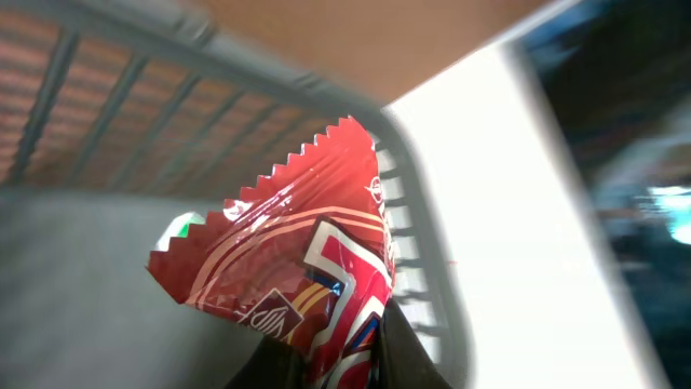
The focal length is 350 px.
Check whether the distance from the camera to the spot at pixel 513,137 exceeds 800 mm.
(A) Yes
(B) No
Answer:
B
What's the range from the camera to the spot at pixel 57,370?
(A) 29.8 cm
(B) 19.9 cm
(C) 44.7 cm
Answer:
A
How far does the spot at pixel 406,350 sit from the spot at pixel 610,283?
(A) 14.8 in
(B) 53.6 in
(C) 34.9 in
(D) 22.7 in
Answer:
D
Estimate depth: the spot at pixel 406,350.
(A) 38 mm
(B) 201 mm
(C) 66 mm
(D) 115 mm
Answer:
C
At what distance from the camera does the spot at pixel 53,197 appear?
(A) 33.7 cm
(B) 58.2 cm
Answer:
A
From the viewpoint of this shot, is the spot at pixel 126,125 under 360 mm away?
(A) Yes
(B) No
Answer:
A
